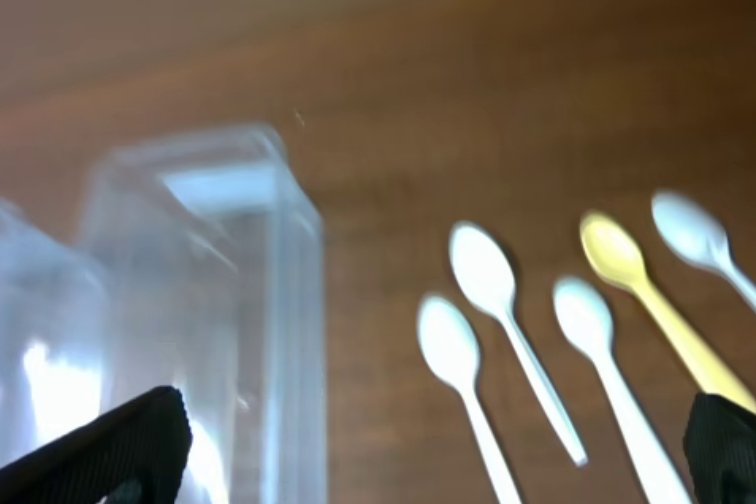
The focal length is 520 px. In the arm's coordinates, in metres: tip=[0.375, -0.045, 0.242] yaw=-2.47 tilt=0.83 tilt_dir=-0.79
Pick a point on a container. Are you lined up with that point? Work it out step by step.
Container: at (198, 235)
Where the gripper would land if it went straight down: (483, 434)
Offset right in the image ≈ -0.225 m
Offset up in the image ≈ 0.146 m
Image right, in the arm's axes = (cos(yaw), sin(yaw)) = (cos(-2.47), sin(-2.47)) = (-0.783, -0.622)
Image up, in the arm's axes = (-sin(yaw), cos(yaw)) = (0.622, -0.783)
Move = offset right × image right + offset up × image up = -0.225 × (-0.783, -0.622) + 0.146 × (0.622, -0.783) = (0.267, 0.026) m
Target = tip + move = (0.375, -0.045) + (0.267, 0.026) = (0.642, -0.019) m
Length of the move = √(0.267² + 0.026²) = 0.268 m
Lined up (within 0.02 m)? 0.268 ≥ 0.02, so no
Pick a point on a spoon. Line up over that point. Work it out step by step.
Spoon: at (691, 233)
Where the gripper would land if it went straight down: (483, 434)
Offset right in the image ≈ 0.149 m
Offset up in the image ≈ 0.131 m
Image right, in the arm's axes = (cos(yaw), sin(yaw)) = (cos(-2.47), sin(-2.47)) = (-0.783, -0.622)
Image up, in the arm's axes = (-sin(yaw), cos(yaw)) = (0.622, -0.783)
Move = offset right × image right + offset up × image up = 0.149 × (-0.783, -0.622) + 0.131 × (0.622, -0.783) = (-0.035, -0.195) m
Target = tip + move = (0.375, -0.045) + (-0.035, -0.195) = (0.340, -0.240) m
Length of the move = √((-0.035)² + (-0.195)²) = 0.198 m
Lined up to begin with (within 0.02 m)? 0.198 ≥ 0.02, so no
